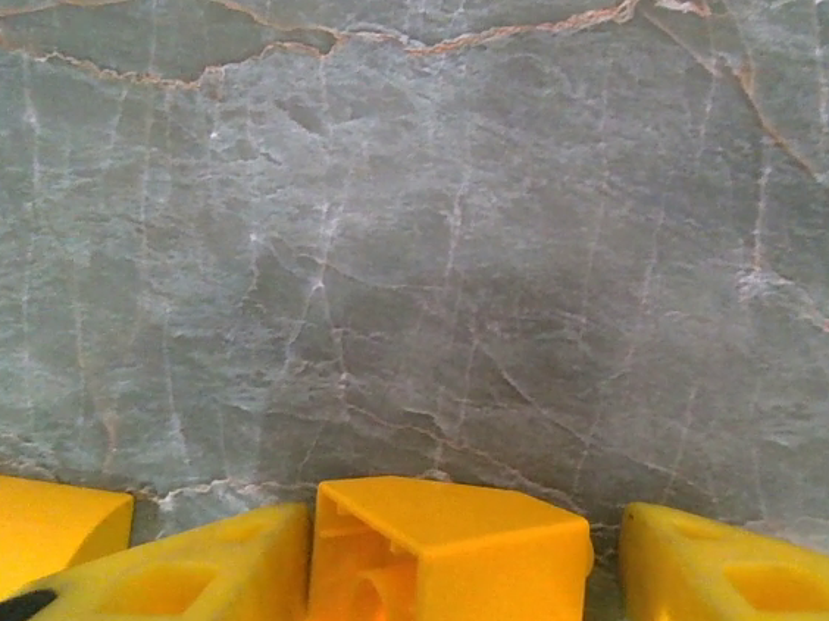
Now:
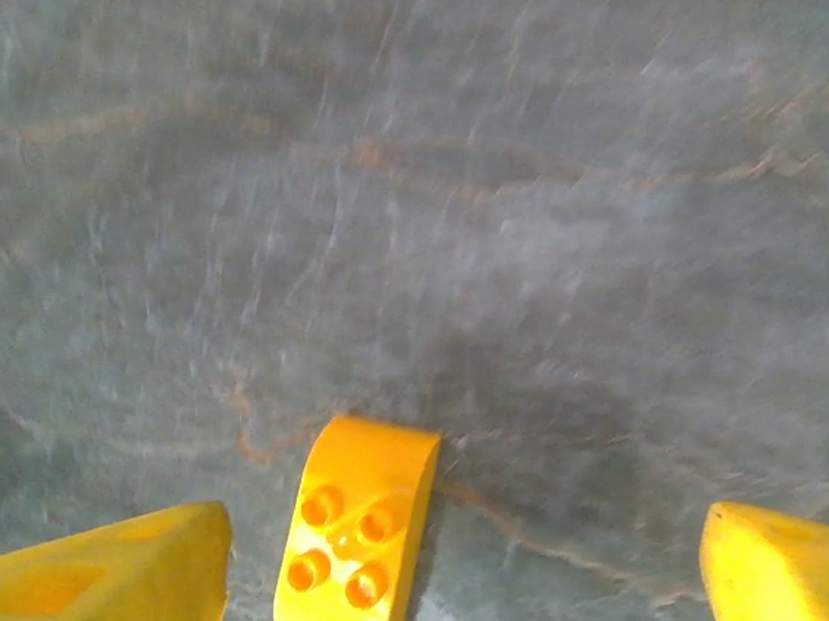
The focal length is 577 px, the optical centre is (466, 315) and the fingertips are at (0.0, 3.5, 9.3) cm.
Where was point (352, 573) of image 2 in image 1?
out of view
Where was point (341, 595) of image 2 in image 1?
out of view
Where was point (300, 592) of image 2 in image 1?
out of view
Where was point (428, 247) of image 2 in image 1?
[94, 181]
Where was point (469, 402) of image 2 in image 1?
[176, 438]
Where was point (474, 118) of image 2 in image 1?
out of view
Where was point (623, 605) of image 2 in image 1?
out of view
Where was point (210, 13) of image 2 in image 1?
out of view
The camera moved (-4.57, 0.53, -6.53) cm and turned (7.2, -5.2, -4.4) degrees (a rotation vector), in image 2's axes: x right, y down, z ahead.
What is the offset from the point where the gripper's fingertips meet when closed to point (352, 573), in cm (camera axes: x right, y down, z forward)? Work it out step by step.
Same point in image 1: out of view, so can't triangulate
Estimated depth ≈ 14.4 cm
Right of the camera = (x − centre x) × depth ÷ focal length = (352 − 466) × 14.4 ÷ 577 = -2.8 cm
Down from the camera = (y − centre y) × depth ÷ focal length = (573 − 315) × 14.4 ÷ 577 = 6.4 cm
Offset = (right, down, depth) − fingertips = (-2.8, 6.4, 14.4) − (0.0, 3.5, 9.3) = (-2.8, 2.9, 5.1) cm
Between the fingers? no
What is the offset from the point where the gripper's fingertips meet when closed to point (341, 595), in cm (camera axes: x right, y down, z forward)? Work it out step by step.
Same point in image 1: out of view, so can't triangulate
Estimated depth ≈ 14.4 cm
Right of the camera = (x − centre x) × depth ÷ focal length = (341 − 466) × 14.4 ÷ 577 = -3.1 cm
Down from the camera = (y − centre y) × depth ÷ focal length = (595 − 315) × 14.4 ÷ 577 = 7.0 cm
Offset = (right, down, depth) − fingertips = (-3.1, 7.0, 14.4) − (0.0, 3.5, 9.3) = (-3.1, 3.5, 5.1) cm
Between the fingers? no
